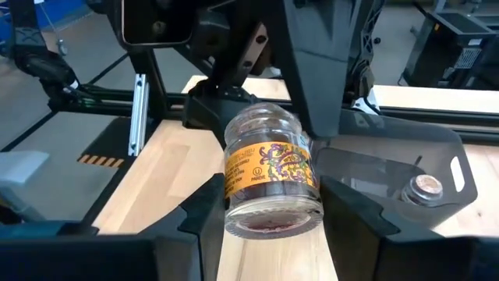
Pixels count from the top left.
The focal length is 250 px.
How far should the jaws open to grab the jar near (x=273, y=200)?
3.7 centimetres

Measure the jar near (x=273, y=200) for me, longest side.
6.3 centimetres

